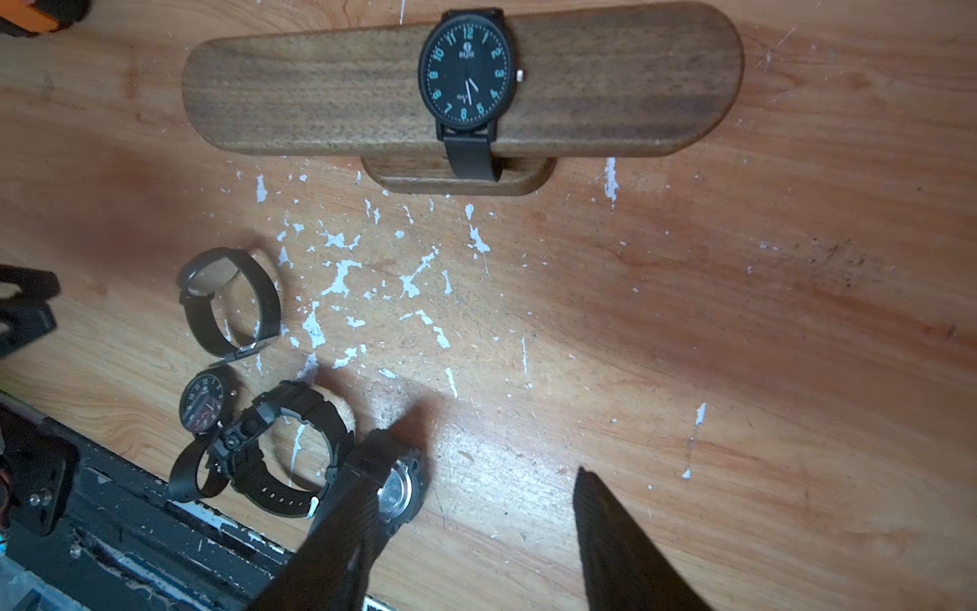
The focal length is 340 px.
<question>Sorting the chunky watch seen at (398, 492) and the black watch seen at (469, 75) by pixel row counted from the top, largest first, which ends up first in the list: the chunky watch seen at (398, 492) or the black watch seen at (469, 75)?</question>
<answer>the chunky watch</answer>
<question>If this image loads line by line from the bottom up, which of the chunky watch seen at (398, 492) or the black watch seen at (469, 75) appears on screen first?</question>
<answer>the chunky watch</answer>
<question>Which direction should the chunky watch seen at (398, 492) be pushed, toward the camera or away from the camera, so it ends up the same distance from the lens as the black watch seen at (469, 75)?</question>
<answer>toward the camera</answer>
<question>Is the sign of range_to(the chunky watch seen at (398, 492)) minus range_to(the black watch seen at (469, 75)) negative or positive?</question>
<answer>positive</answer>
